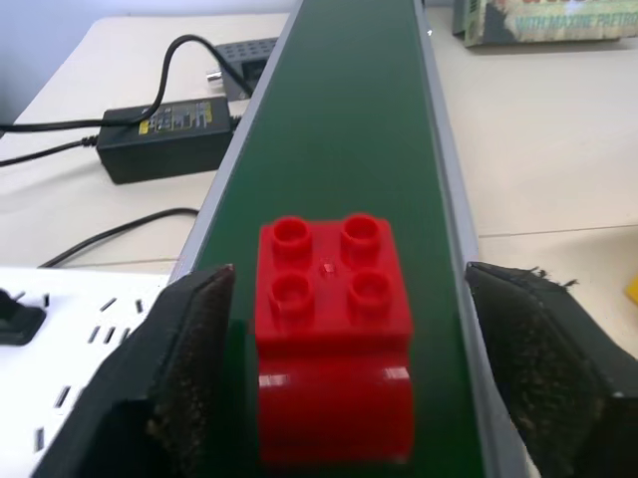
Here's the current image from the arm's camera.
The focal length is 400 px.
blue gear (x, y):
not in the image
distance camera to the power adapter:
265 millimetres
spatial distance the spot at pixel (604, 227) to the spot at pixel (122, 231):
299 millimetres
